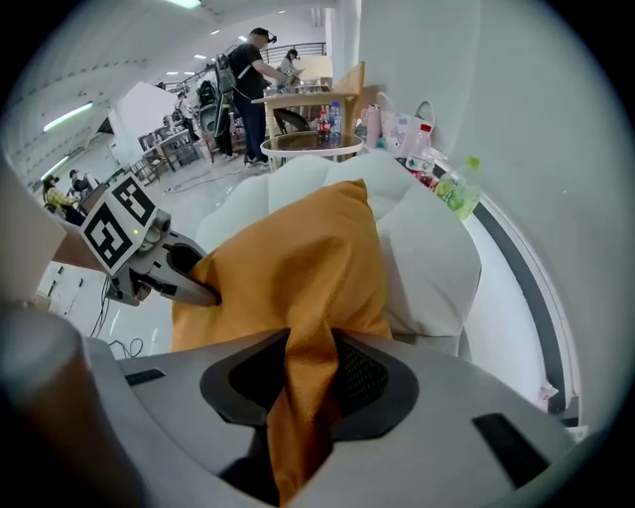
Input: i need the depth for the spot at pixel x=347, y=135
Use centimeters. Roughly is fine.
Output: 79
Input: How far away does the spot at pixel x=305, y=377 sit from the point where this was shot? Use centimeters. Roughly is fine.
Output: 8
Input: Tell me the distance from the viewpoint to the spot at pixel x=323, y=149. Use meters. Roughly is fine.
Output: 0.58
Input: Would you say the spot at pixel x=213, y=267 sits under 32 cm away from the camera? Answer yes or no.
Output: Yes
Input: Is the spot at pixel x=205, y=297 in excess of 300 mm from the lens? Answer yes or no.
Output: No
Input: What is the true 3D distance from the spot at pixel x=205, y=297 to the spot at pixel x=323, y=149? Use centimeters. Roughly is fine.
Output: 70
